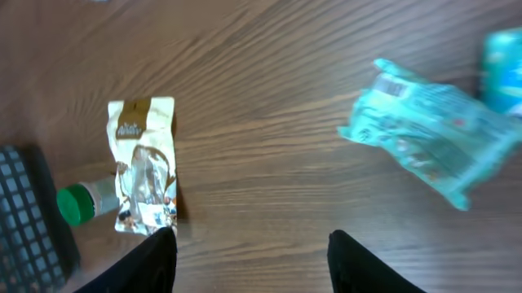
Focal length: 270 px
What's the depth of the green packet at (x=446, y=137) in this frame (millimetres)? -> 206
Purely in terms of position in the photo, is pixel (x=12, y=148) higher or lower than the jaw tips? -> higher
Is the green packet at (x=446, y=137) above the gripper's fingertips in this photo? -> yes
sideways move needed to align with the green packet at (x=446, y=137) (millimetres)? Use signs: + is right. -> +147
